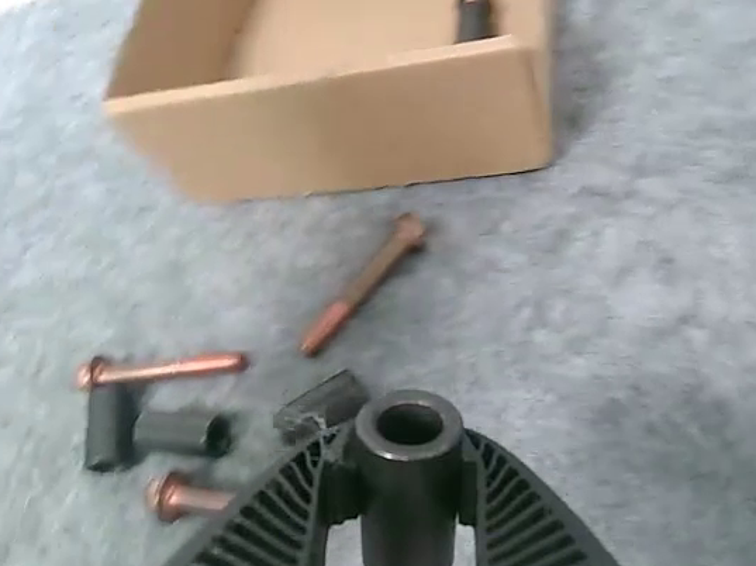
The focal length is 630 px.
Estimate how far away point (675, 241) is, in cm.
24.9
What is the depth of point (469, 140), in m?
0.264
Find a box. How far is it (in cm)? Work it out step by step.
Position in the image: (334, 134)
Edges: (104, 100), (551, 100)
Apparent size = 551 − 104 = 447 px
Actual size ≈ 18.8 cm
Distance from the camera = focal length × actual size ÷ apparent size = 630 × 18.8 ÷ 447 = 26.5 cm
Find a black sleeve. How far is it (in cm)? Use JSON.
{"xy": [406, 523], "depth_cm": 11.9}
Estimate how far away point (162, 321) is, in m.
0.299
